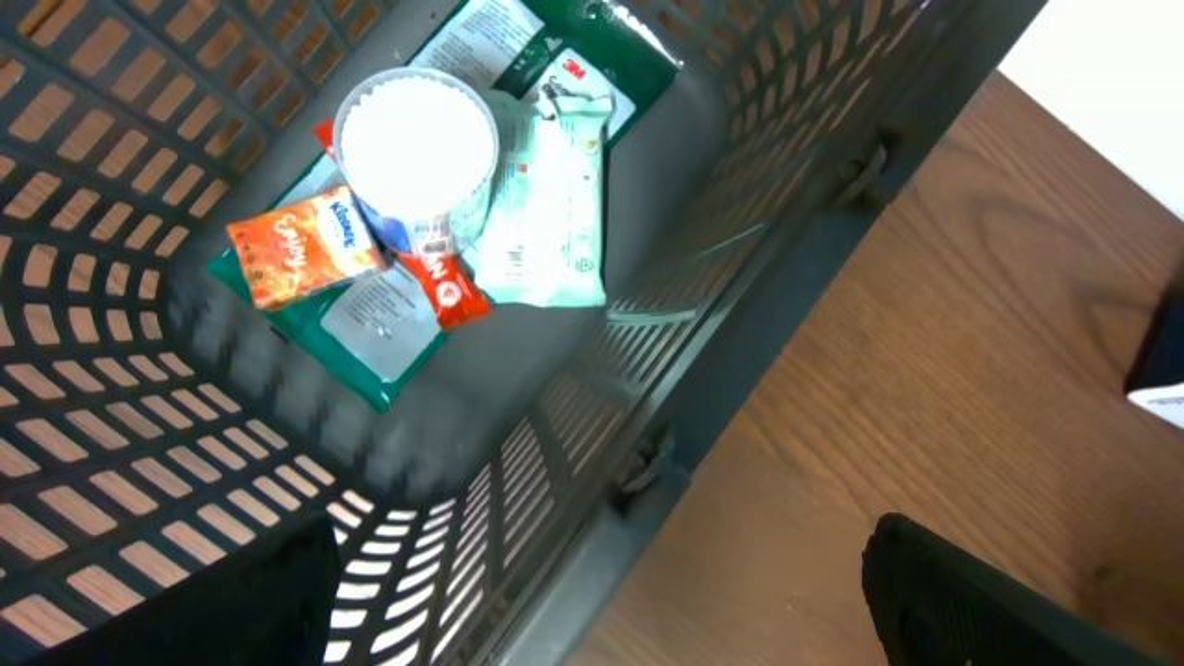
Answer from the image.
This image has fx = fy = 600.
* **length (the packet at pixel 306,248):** 7 cm.
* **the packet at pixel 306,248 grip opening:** 5 cm.
